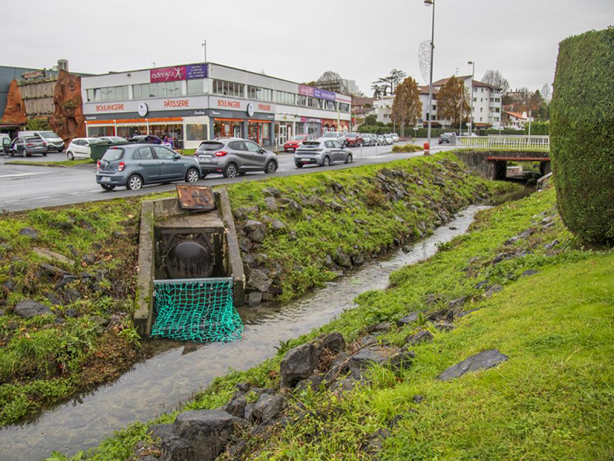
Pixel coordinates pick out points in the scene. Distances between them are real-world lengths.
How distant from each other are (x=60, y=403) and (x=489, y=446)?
6.44m

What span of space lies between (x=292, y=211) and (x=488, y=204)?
16.7 metres

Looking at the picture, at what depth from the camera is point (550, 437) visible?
3.44m

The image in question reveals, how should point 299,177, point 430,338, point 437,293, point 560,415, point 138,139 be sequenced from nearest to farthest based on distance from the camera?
1. point 560,415
2. point 430,338
3. point 437,293
4. point 299,177
5. point 138,139

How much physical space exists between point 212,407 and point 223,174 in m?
16.6

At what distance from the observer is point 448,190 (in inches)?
1105

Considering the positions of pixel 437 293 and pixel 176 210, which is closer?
pixel 437 293

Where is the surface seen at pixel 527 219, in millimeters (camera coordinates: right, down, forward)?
(7004, -347, 16270)

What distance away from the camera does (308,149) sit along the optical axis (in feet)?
95.8

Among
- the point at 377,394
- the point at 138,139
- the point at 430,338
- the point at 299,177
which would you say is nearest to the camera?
the point at 377,394

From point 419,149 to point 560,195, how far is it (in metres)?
39.5

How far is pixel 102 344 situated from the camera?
889 centimetres

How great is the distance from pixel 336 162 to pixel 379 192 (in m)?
10.2

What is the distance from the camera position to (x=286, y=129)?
218 ft

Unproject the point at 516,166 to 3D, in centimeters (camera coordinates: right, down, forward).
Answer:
(1817, -560, 4446)

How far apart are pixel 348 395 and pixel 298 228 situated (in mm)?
10620

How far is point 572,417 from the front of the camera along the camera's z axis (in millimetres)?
3588

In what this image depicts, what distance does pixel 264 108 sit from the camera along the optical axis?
60.6m

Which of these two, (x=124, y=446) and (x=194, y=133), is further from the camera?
(x=194, y=133)

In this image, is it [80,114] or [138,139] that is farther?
[80,114]

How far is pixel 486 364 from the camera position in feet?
15.2

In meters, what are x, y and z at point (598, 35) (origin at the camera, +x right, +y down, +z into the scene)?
(4.39, -2.94, 7.73)

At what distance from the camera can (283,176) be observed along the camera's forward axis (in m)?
20.8
